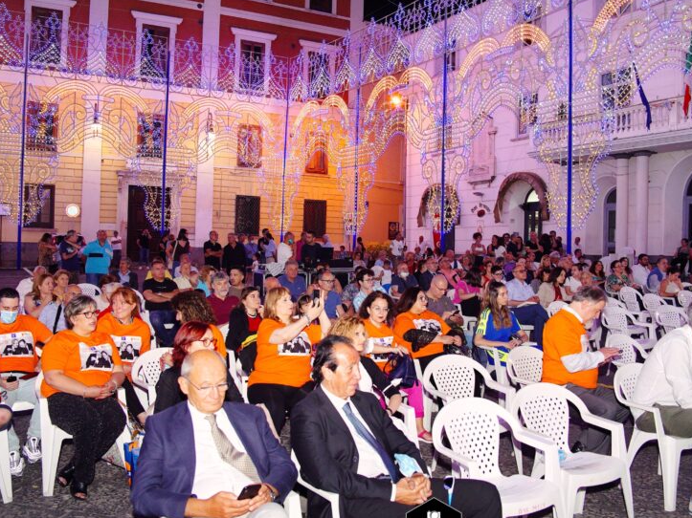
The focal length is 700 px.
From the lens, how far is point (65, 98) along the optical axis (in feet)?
78.6

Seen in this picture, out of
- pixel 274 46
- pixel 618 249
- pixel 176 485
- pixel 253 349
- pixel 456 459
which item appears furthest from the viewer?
pixel 274 46

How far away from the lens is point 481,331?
21.7 ft

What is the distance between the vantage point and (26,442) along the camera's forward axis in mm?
5347

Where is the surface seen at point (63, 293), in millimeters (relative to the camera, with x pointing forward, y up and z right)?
(7099, -353, -2849)

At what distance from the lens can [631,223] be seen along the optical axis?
1902 cm

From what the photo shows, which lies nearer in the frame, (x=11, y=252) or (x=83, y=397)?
(x=83, y=397)

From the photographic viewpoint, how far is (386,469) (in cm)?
331

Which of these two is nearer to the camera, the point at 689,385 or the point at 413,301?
the point at 689,385

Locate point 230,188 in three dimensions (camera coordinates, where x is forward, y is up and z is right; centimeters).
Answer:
(2635, 264, -435)

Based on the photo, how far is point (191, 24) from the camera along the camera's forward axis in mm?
26696

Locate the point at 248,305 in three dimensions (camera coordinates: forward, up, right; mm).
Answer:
(5959, -396, -830)

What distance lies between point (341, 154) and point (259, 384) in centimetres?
1560

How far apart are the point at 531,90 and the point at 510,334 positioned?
8.66 meters

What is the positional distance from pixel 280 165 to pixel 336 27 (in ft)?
28.1

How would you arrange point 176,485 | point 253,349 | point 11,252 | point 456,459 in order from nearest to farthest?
point 176,485 → point 456,459 → point 253,349 → point 11,252

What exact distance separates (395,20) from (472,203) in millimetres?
9099

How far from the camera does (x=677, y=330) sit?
4352mm

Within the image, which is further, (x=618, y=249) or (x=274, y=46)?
(x=274, y=46)

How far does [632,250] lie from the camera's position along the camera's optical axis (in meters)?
18.9

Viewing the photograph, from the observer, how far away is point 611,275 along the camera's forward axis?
36.0ft

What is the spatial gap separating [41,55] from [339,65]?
9485mm

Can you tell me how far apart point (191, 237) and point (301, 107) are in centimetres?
621
